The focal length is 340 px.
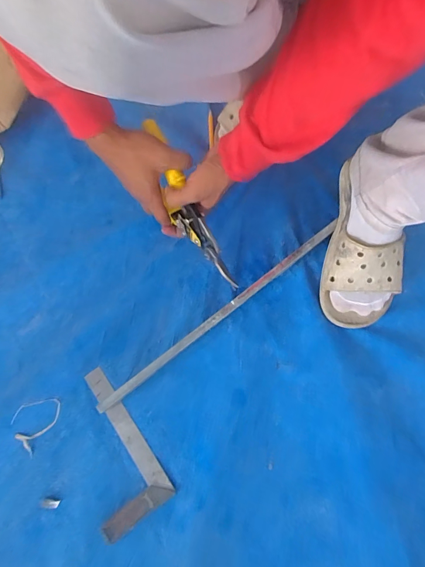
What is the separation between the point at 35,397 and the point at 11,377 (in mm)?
56

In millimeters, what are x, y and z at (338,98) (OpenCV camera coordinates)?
(120, -176, 323)

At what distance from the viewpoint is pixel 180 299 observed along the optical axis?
53.8 cm

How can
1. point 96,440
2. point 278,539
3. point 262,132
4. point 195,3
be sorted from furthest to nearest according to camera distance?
point 96,440
point 278,539
point 262,132
point 195,3

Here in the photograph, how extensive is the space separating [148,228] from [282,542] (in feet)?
1.61

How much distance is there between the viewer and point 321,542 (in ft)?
1.42

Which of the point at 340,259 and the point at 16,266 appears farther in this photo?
the point at 16,266

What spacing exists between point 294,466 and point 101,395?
0.29 metres

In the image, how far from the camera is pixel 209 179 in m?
0.42

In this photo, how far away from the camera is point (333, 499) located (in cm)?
44.0

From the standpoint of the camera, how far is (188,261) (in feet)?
1.81

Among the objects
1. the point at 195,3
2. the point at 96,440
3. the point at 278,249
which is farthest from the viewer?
the point at 278,249

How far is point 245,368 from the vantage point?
1.634ft

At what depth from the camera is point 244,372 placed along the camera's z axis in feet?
1.63

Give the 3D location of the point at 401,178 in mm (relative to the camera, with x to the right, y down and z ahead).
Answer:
(212, -117, 381)

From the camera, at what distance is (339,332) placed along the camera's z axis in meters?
0.50

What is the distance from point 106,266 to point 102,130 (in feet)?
0.79

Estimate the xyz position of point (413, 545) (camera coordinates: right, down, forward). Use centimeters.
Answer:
(24.7, 32.2, 41.8)

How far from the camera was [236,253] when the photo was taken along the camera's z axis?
556mm

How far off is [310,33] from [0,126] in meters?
0.57

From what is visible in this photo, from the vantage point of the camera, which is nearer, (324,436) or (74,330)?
(324,436)

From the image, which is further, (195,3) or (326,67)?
(326,67)

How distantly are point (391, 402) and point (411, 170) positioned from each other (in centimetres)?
30.9
